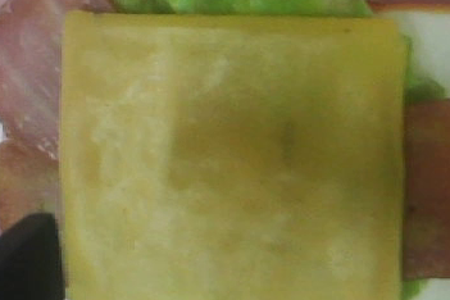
Prompt: Does the TCP fall short of the slice at column 233, row 157 after 1.4 cm along its heading?
Options: Yes | No
Response: Yes

Prompt: Compute the lateral displacement of the slice at column 233, row 157 from the center of the fingertips. (in centimeters)
Response: 0.3 cm to the left.

